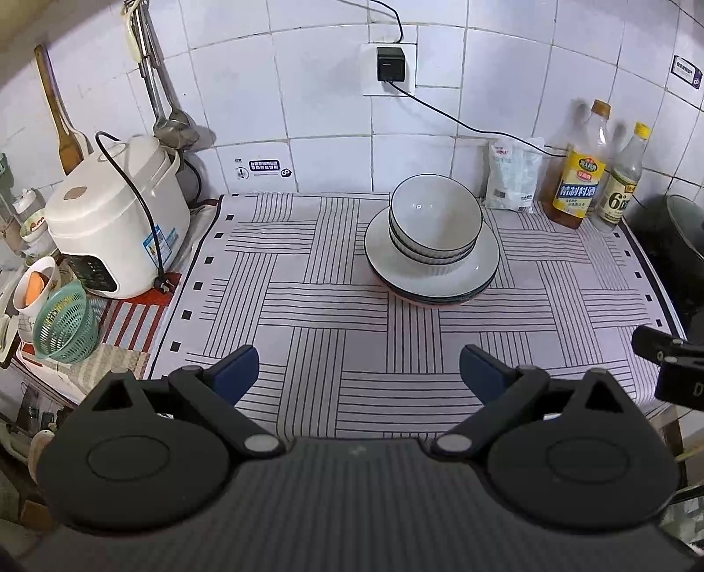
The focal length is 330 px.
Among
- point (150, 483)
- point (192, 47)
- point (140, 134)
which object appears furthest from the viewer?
point (140, 134)

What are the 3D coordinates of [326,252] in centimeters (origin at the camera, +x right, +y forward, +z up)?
(-4.6, 54.9, 3.3)

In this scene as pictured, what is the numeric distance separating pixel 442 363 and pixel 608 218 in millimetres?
491

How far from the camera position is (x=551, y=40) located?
37.0 cm

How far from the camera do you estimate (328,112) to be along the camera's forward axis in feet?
1.727

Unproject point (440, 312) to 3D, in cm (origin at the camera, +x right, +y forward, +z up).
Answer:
(12.4, 46.3, -5.9)

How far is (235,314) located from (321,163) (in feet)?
1.064

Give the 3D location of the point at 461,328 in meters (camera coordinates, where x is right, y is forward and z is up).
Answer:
(0.151, 0.444, -0.079)

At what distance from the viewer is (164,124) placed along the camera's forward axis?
455mm

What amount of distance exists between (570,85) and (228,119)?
630mm

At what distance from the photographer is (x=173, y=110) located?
0.505 meters

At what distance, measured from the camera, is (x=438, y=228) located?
42.9 cm

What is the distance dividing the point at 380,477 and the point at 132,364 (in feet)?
1.725

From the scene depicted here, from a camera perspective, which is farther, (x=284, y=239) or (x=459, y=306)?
(x=284, y=239)

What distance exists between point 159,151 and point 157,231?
5.42 inches

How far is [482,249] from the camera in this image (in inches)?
18.67

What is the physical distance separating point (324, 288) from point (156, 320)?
0.291m

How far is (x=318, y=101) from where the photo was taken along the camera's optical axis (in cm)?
51.0

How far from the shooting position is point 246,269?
536mm

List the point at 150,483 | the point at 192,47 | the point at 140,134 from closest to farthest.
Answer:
the point at 150,483 → the point at 192,47 → the point at 140,134

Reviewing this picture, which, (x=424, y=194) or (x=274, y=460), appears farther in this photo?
(x=424, y=194)

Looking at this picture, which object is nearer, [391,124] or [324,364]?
[324,364]

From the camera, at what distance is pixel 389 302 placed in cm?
47.8
